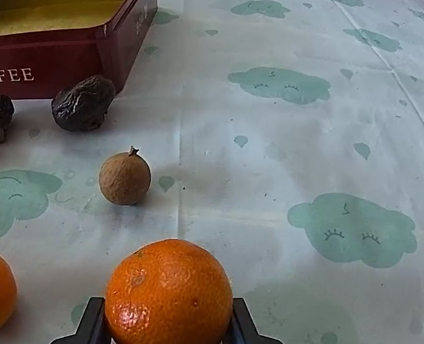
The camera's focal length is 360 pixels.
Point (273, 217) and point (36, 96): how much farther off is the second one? Around 2.0 in
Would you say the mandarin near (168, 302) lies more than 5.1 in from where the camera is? No
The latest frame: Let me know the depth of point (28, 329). Around 4.8 in
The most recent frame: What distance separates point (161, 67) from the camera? Around 10.0 in
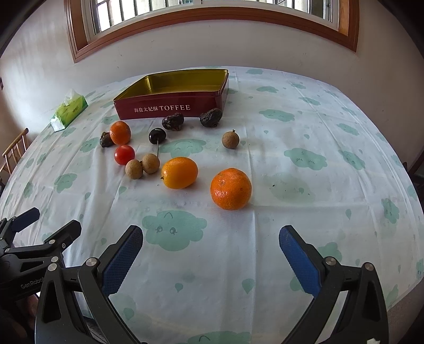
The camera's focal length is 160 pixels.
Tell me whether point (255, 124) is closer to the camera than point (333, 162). No
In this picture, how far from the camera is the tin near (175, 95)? Around 10.0 in
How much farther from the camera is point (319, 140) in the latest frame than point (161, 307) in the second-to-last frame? 5.8 in
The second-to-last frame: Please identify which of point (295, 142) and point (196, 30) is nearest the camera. Point (295, 142)
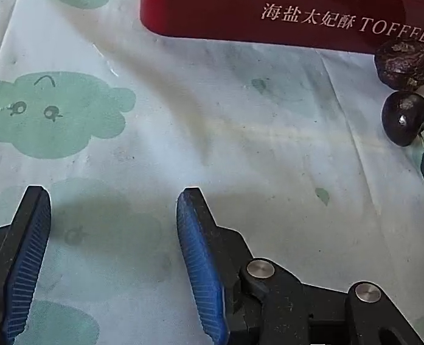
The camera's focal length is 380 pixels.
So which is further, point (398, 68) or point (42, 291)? Point (398, 68)
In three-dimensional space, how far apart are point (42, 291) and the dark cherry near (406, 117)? Around 6.6 in
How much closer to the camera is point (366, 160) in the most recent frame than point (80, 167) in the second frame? 2.3 in
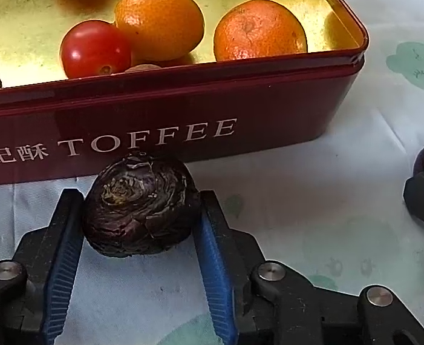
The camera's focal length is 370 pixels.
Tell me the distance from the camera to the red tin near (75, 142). Around 4.4 in
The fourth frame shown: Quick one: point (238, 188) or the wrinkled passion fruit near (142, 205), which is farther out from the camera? Point (238, 188)
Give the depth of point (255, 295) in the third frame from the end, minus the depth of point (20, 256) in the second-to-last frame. 1.3 in
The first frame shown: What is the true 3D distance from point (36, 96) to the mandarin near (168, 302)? Around 7.5 in
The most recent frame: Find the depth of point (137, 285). Around 4.7 in
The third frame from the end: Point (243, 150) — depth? Around 8.7 in
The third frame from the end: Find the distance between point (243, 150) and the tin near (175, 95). Around 6.2 in
